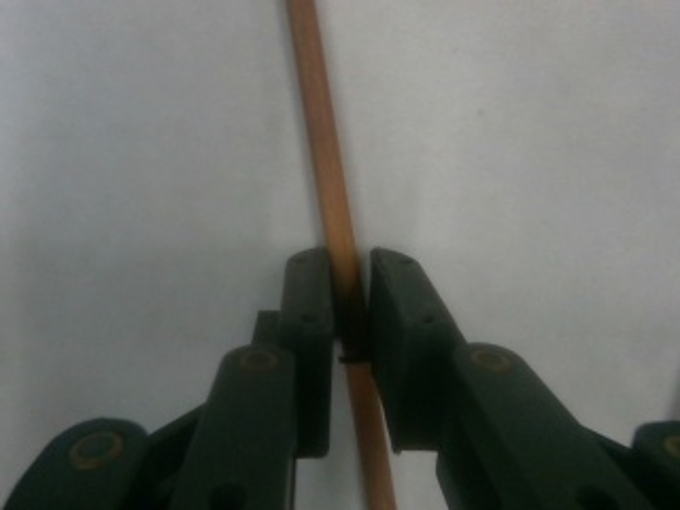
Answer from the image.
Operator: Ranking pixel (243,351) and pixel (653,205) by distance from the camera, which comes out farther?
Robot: pixel (653,205)
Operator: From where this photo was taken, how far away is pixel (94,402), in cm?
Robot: 11.1
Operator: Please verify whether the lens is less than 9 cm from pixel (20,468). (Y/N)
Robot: N
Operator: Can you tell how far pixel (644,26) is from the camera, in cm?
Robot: 10.6
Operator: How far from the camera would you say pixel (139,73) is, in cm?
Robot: 9.8
